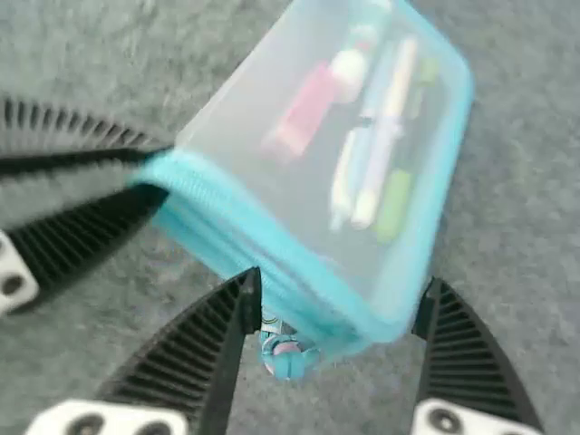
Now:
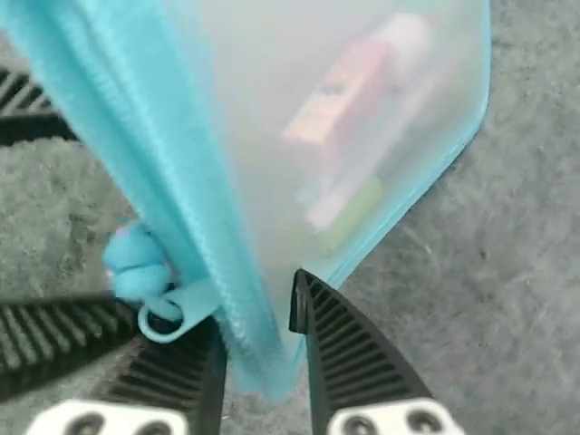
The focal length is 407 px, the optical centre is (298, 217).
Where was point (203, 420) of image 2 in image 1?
on the gripper
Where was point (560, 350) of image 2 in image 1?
hidden
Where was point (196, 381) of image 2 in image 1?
on the gripper
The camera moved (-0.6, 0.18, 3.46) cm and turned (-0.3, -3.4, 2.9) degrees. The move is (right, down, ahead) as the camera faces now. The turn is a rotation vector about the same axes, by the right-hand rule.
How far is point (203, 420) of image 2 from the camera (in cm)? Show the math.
In image 1: it moves with the camera, so can't triangulate
Depth by eye ≈ 8.1 cm
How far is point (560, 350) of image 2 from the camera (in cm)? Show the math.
In image 1: hidden, so can't triangulate
Depth by eye ≈ 22.4 cm
